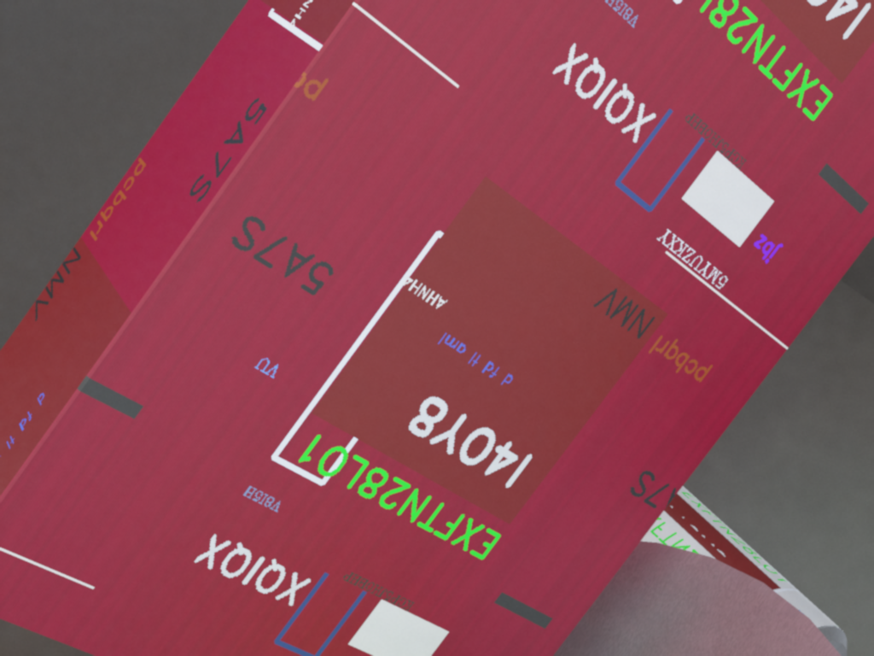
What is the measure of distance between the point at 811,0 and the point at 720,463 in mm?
349

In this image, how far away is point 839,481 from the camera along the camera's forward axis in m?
0.719

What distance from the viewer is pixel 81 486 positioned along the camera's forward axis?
1.287 ft

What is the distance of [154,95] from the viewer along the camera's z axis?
40.18 inches

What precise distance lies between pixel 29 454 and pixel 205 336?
5.4 cm

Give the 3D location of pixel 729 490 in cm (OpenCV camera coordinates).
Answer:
(14.2, 7.9, 72.7)

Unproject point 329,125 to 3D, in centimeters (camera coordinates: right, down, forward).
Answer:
(-2.7, -5.2, 38.1)

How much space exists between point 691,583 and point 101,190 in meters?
0.644

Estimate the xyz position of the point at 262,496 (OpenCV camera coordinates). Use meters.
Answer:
(-0.049, 0.047, 0.418)

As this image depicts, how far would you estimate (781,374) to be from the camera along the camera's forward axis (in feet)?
2.520

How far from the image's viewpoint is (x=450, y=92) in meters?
0.392

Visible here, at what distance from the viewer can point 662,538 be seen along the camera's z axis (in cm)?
63.0

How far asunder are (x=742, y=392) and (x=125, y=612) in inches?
8.10

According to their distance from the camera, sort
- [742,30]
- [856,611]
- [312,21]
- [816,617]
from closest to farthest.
[312,21], [742,30], [816,617], [856,611]

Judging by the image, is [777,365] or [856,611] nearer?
[856,611]

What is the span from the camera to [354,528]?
43.7 cm

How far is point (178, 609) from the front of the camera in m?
0.422

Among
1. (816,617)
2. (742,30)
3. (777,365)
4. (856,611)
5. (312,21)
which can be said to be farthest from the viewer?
(777,365)

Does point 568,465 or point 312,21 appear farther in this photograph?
point 568,465

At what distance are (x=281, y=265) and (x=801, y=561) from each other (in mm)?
389

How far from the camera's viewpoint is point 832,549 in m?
0.695

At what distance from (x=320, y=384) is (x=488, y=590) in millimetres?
101
